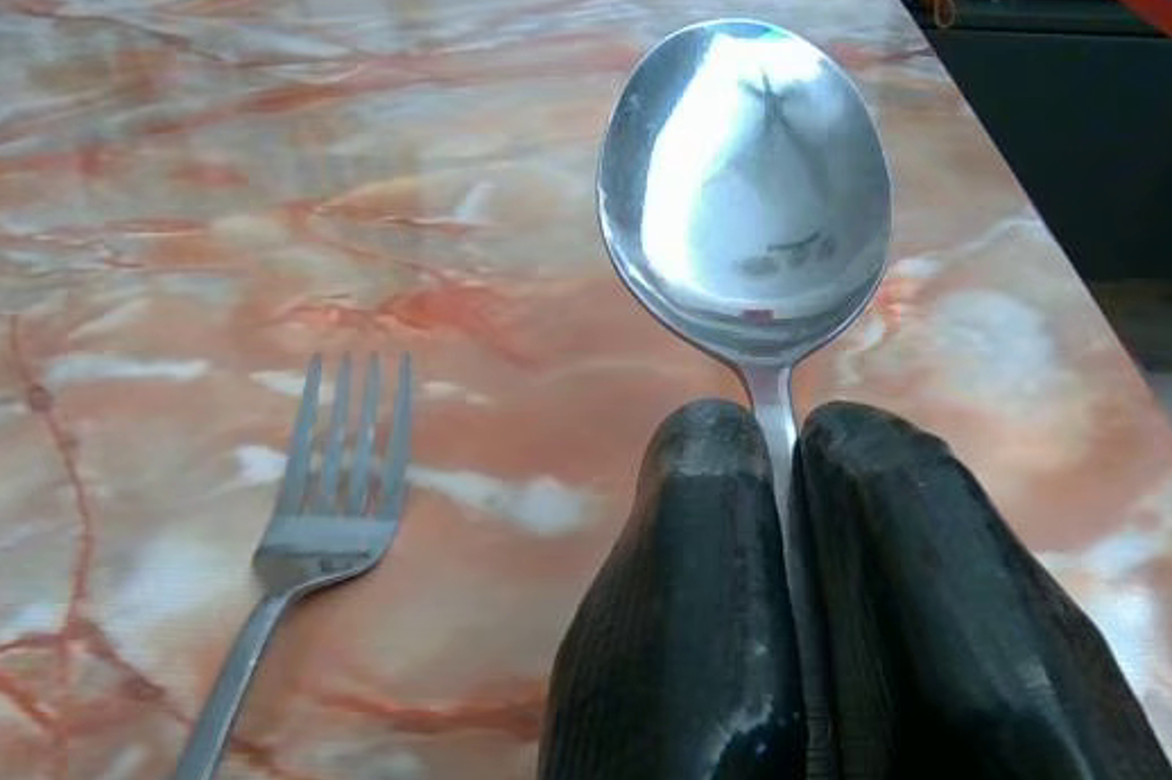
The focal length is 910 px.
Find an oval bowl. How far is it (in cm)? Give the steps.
Location: (745, 179)
Edges: (598, 192), (890, 192)
Apparent size = 890 - 598 = 292 px
Real size ~ 4.1 cm
Distance from the camera = focal length * real size / apparent size = 910 * 4.1 / 292 = 12.8 cm
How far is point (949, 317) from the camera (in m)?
0.230
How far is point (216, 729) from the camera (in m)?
0.130
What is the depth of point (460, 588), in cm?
15.2
